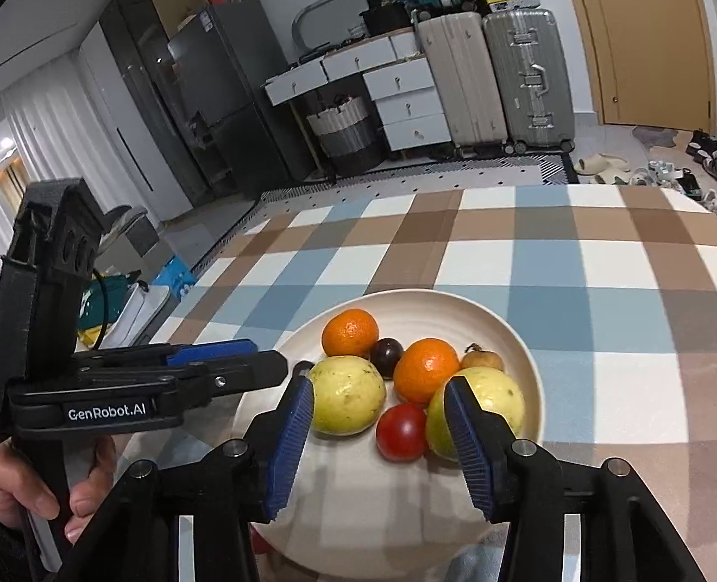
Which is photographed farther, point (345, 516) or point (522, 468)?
point (345, 516)

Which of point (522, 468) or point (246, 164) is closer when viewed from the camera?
point (522, 468)

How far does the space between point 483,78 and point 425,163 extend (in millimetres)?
588

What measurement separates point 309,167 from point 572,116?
5.615 ft

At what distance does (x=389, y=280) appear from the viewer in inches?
12.38

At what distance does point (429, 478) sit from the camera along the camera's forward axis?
16.4 cm

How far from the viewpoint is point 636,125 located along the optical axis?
135.2cm

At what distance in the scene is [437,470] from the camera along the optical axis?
0.544ft

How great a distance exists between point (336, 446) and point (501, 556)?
124mm

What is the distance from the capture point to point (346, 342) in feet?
0.723

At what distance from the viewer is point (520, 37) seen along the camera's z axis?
104.3cm

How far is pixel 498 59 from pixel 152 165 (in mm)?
3109

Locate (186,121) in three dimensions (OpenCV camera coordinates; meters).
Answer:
(-1.460, -1.425, 2.275)

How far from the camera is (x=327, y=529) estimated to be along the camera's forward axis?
0.159m

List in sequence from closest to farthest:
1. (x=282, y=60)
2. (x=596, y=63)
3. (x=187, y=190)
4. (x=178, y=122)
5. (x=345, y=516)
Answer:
1. (x=345, y=516)
2. (x=596, y=63)
3. (x=282, y=60)
4. (x=178, y=122)
5. (x=187, y=190)

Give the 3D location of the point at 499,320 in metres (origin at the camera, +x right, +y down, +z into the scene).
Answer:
(0.089, 0.018, 0.198)

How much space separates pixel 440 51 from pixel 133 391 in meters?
1.729

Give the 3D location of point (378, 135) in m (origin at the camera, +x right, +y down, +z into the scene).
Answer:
(0.111, -0.951, 1.890)

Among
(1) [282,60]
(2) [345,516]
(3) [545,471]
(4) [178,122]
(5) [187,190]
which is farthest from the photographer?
(5) [187,190]

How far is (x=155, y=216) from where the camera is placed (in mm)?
3172

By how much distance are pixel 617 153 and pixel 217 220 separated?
2662mm

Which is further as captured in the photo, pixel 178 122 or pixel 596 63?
pixel 178 122

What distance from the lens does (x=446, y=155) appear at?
1.696m
